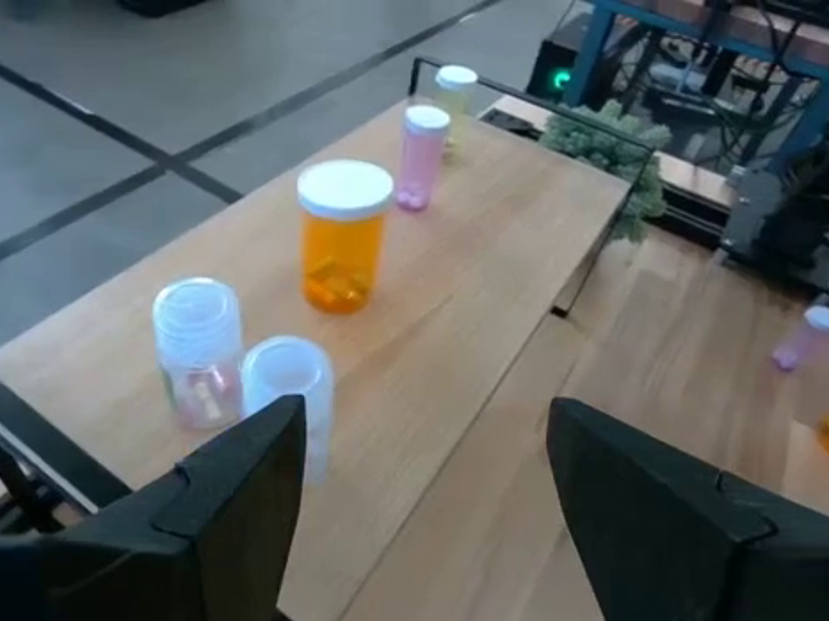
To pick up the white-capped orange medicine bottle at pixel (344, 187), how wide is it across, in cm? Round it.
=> It measures about 4 cm.
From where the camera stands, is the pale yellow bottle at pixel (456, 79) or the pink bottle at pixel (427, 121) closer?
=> The pink bottle is closest.
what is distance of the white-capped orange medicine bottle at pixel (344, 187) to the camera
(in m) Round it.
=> About 0.27 m from the camera.
